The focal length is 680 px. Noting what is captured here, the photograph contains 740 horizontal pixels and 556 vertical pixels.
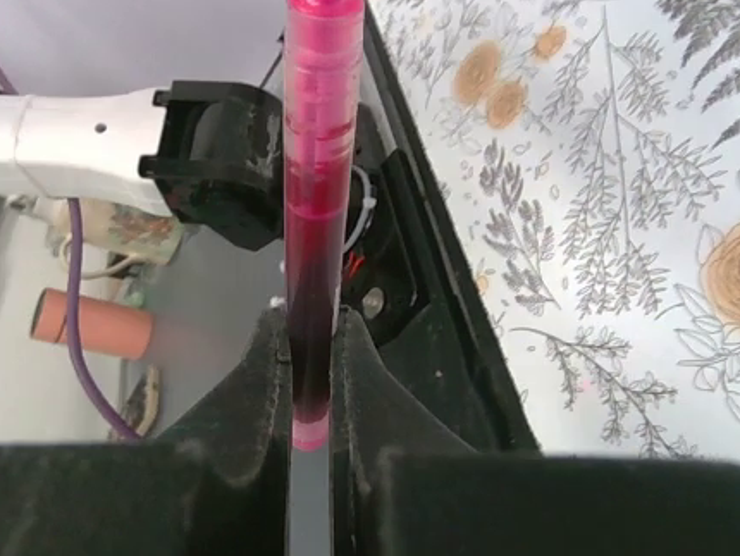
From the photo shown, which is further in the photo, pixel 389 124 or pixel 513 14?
pixel 389 124

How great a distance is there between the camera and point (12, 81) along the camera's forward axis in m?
0.668

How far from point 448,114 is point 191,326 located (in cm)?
40.5

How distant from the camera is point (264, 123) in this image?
0.385 metres

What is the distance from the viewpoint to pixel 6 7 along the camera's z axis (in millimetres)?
605

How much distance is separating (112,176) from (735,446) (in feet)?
1.065

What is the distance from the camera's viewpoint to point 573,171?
12.69 inches

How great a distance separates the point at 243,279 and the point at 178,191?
255 mm

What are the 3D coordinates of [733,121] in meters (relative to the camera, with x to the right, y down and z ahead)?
(0.138, -0.060, 0.262)

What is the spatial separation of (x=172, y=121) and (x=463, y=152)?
6.66 inches

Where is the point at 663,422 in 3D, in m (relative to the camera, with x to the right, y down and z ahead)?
(0.107, 0.052, 0.256)

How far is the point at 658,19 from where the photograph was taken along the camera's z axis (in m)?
0.303

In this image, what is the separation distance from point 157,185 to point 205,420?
311mm

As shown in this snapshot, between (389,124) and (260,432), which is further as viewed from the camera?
(389,124)

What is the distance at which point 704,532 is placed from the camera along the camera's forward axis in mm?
34

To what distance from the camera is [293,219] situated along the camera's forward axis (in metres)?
0.105

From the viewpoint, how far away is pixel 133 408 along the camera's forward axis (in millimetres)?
767

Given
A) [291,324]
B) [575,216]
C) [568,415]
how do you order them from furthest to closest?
[575,216], [568,415], [291,324]

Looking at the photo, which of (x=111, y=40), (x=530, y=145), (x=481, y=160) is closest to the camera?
(x=530, y=145)

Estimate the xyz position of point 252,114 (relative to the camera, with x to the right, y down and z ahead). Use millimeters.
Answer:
(-68, -94, 382)

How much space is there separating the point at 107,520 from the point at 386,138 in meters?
0.458

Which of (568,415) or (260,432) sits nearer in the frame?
(260,432)

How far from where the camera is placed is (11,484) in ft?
0.109
